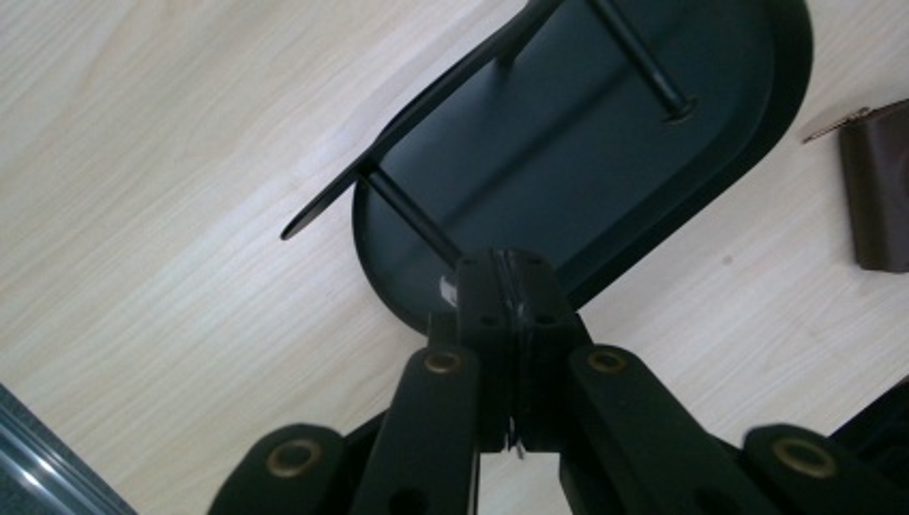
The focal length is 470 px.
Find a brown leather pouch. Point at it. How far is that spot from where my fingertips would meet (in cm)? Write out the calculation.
Where the fingertips would meet: pixel (494, 288), depth ≈ 11.4 cm
Brown leather pouch: pixel (875, 131), depth ≈ 27.8 cm
Ahead = object depth - fingertip depth = 27.8 - 11.4 = 16.4 cm
Right of the fingertips ≈ 24.3 cm
Down from the fingertips ≈ -8.3 cm
Straight-line distance = √(ahead² + right² + down²) = √(16.4² + 24.3² + (-8.3)²) = 30.5 cm
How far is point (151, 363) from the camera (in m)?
0.290
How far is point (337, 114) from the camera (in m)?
0.279
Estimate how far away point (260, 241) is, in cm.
28.5
